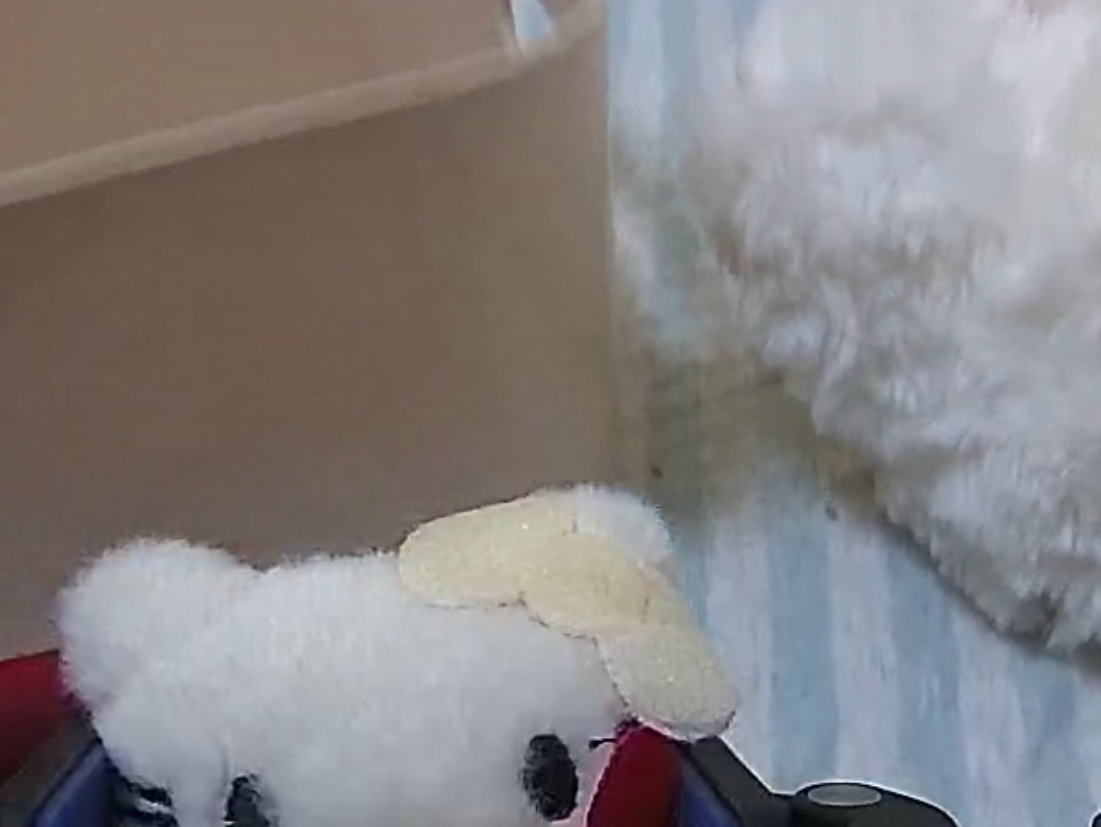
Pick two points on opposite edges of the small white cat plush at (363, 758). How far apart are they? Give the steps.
Real span: about 5.4 cm
Edge pixels: (128, 788), (733, 711)
Span in pixels = sqrt((733 - 128)^2 + (788 - 711)^2) = 610 px
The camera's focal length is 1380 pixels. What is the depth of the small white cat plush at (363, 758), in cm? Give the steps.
Depth = focal length * real span / span in pixels = 1380 * 5.4 / 610 = 12.2 cm
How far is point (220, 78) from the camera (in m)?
0.383
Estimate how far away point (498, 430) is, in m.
0.237
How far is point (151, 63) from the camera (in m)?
0.379
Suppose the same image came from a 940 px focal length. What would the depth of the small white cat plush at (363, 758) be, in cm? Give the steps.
Depth = focal length * real span / span in pixels = 940 * 5.4 / 610 = 8.3 cm
